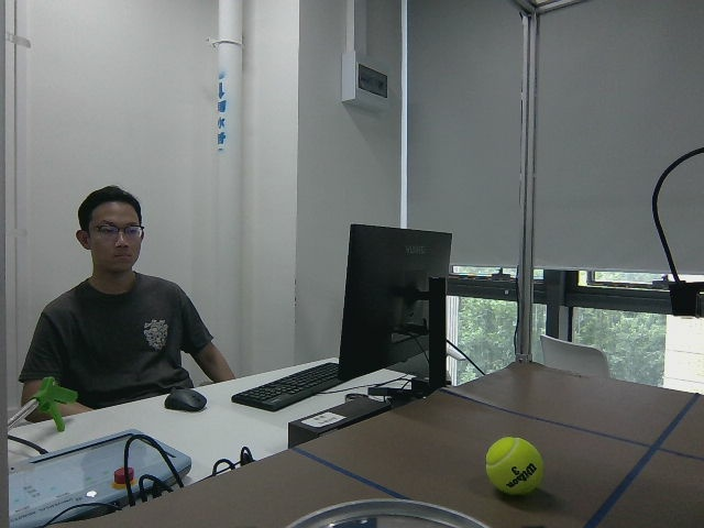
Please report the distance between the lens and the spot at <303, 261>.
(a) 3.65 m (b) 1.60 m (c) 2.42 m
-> c
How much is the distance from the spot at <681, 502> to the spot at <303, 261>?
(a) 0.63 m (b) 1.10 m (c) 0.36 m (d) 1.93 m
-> d
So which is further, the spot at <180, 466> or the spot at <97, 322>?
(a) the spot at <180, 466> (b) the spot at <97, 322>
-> b
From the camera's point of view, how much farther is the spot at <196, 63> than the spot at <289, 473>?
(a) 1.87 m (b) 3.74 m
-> a
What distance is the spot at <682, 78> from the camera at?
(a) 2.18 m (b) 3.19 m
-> a
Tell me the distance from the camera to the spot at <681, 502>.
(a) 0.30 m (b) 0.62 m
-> b
